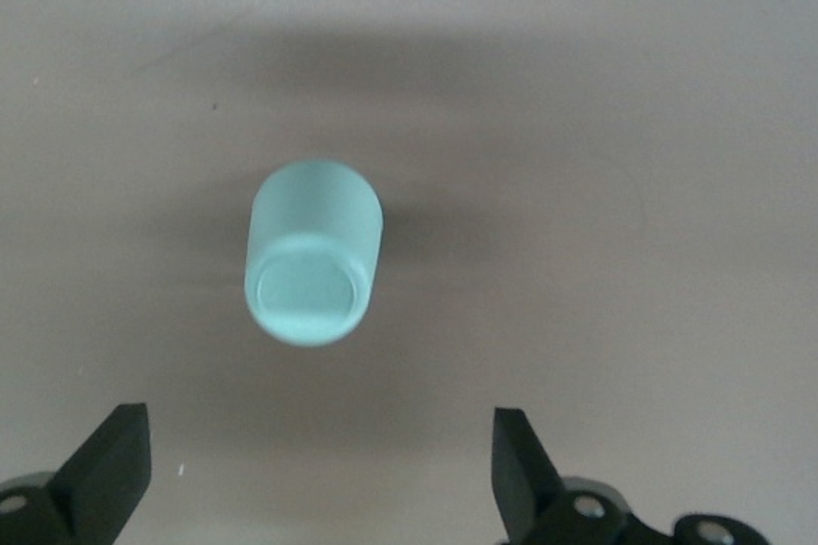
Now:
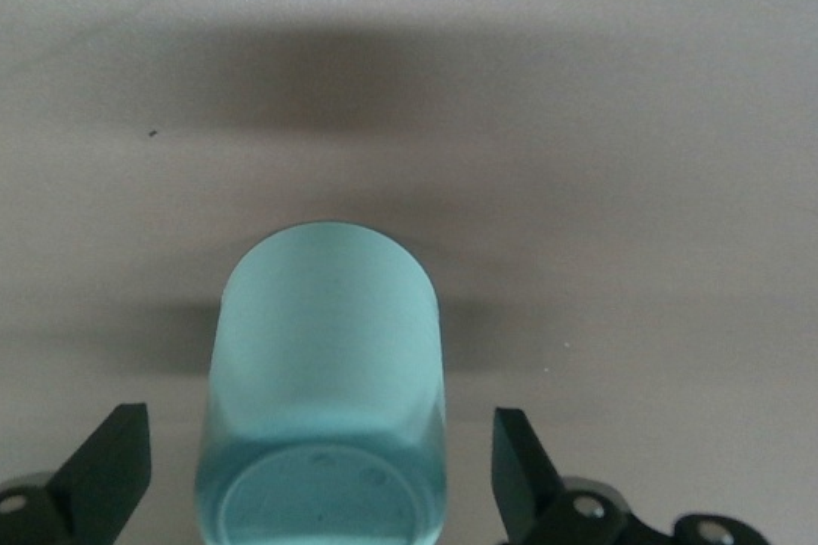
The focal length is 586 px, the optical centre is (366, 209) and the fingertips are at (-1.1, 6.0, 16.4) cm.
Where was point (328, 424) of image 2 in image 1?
[310, 242]
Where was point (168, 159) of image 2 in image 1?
[224, 123]
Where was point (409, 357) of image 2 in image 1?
[358, 225]
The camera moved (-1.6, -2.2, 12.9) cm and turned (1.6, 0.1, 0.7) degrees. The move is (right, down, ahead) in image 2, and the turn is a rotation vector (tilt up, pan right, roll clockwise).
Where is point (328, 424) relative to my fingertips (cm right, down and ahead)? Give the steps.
Same point in image 1: (310, 242)
Lens distortion: small
With the camera's turn undone = (310, 242) rotated by (-1.6, -0.1, -0.7) degrees = (309, 259)
Disparity in y = 259 − 424 = -165 px
Pixels from centre = 259 − 209 = 50 px
Depth = (focal length × move down − pixels from centre × move ahead) / disparity = (586 × (-2.2) − 50 × 12.9) / (-165) = (-1289.2 − 645) / (-165) = -1934.2 / (-165) = 11.7 cm
Right of the camera = (x − centre x) × depth / focal length = (328 − 366) × 11.7 / 586 = -0.8 cm
Down from the camera = (y − centre y) × depth / focal length = (424 − 209) × 11.7 / 586 = 4.3 cm
Offset = (right, down, depth) − fingertips = (-0.8, 4.3, 11.7) − (-1.1, 6.0, 16.4) = (0.3, -1.7, -4.7) cm
Would closing now pinch that exact spot? no
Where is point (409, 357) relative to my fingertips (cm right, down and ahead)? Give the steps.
Same point in image 1: (358, 225)
Lens distortion: small
With the camera's turn undone = (358, 225) rotated by (-1.6, -0.1, -0.7) degrees = (357, 241)
Disparity in y = 241 − 357 = -116 px
Pixels from centre = 241 − 209 = 32 px
Depth = (focal length × move down − pixels from centre × move ahead) / disparity = (586 × (-2.2) − 32 × 12.9) / (-116) = (-1289.2 − 412.8) / (-116) = -1702 / (-116) = 14.7 cm
Right of the camera = (x − centre x) × depth / focal length = (409 − 366) × 14.7 / 586 = 1.1 cm
Down from the camera = (y − centre y) × depth / focal length = (357 − 209) × 14.7 / 586 = 3.7 cm
Offset = (right, down, depth) − fingertips = (1.1, 3.7, 14.7) − (-1.1, 6.0, 16.4) = (2.2, -2.3, -1.7) cm
Would closing now pinch that exact spot? no
